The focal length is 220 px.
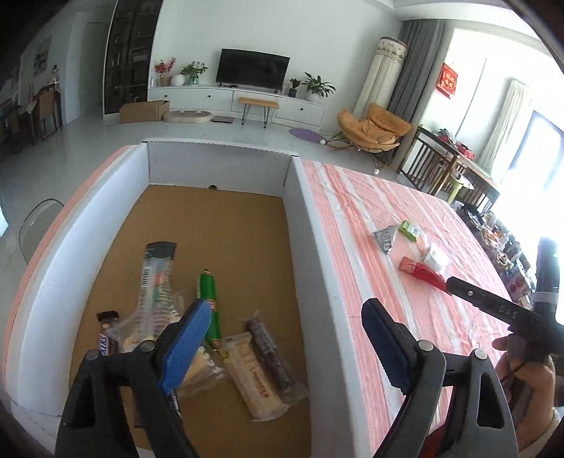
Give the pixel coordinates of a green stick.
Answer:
(208, 299)

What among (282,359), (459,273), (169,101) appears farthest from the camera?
(169,101)

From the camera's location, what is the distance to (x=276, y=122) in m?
2.481

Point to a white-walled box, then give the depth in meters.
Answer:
[310,218], 0.249 meters

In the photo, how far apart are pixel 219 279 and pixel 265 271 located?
0.064 meters

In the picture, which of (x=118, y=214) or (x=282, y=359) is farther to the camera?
(x=118, y=214)

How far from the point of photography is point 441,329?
0.291 metres

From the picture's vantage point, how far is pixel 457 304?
1.121ft

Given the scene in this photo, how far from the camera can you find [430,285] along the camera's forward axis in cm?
36.4

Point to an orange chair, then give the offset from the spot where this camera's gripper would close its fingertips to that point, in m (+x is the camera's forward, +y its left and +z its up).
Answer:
[373,127], offset (1.892, -0.982, 1.307)

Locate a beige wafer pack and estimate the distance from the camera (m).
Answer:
[255,376], 0.180 m

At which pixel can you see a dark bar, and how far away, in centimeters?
[270, 352], 20.3 centimeters

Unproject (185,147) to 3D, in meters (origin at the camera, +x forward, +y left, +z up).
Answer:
(0.344, 0.182, 0.176)

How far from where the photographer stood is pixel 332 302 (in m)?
0.179

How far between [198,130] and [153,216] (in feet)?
6.931

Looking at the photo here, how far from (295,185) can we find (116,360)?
0.305m

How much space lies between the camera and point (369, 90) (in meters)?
2.142

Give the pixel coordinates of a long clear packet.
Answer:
(154, 278)

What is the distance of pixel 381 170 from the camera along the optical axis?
7.303ft

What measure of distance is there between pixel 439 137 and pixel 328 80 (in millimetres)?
1586

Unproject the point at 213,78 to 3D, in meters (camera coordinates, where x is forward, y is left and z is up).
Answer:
(2.103, 0.915, 2.113)

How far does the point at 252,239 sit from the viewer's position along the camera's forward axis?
0.328 m

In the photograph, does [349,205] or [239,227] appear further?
[349,205]
